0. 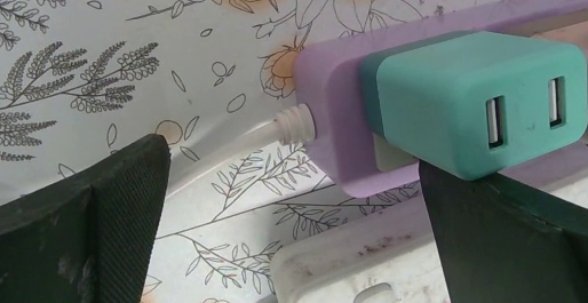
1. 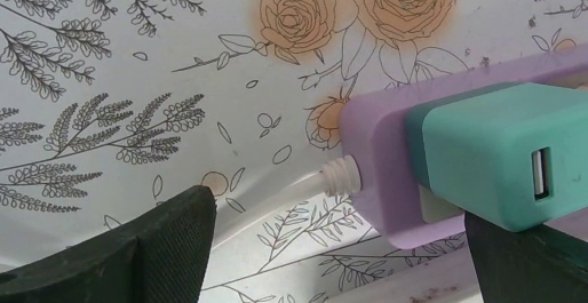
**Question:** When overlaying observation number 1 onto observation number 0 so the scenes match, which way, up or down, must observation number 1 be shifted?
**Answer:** up

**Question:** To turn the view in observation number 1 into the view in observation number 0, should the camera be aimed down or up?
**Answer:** down

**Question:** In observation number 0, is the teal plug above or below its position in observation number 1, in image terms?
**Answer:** above

